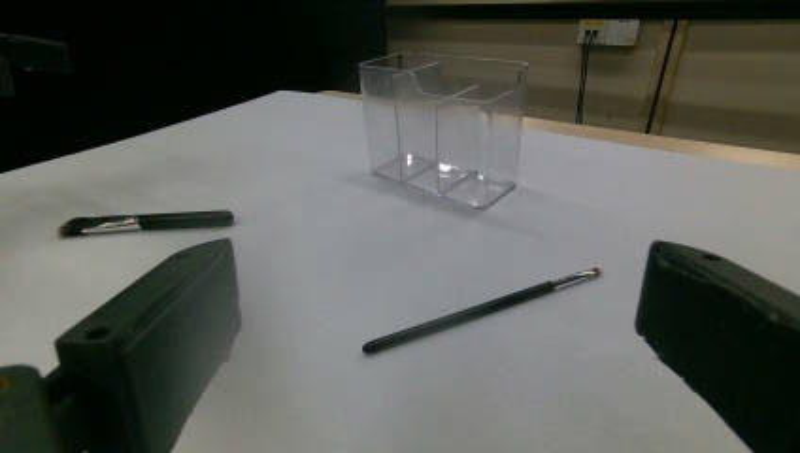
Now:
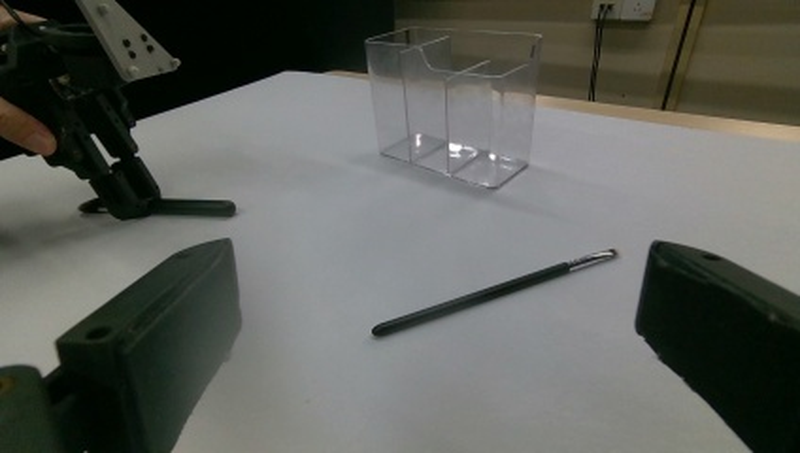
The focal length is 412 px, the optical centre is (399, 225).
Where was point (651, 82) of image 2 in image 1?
[636, 104]
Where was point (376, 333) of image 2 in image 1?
[366, 350]
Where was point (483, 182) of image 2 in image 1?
[472, 202]
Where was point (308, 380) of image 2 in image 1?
[299, 396]
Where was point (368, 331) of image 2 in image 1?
[359, 348]
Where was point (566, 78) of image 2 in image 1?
[555, 99]
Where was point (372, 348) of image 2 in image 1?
[363, 365]
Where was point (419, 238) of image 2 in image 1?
[410, 256]
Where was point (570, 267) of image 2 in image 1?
[555, 285]
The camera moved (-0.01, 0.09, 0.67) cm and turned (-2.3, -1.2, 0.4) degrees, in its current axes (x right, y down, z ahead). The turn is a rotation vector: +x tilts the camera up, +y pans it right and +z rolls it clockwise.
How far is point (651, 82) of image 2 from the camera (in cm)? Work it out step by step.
Match in image 1: (636, 104)
Lens distortion: small
Corrected for the turn = (636, 104) rotated by (2.3, 1.2, -0.4) degrees = (650, 82)
Disparity in x = 650 − 651 = -1 px, too small to triangulate
Estimated depth ≈ 130.2 cm
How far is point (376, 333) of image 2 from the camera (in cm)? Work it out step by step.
Match in image 1: (366, 350)
Lens distortion: small
Corrected for the turn = (366, 350) rotated by (2.3, 1.2, -0.4) degrees = (376, 332)
Disparity in y = 332 − 333 = -1 px, too small to triangulate
Estimated depth ≈ 20.3 cm
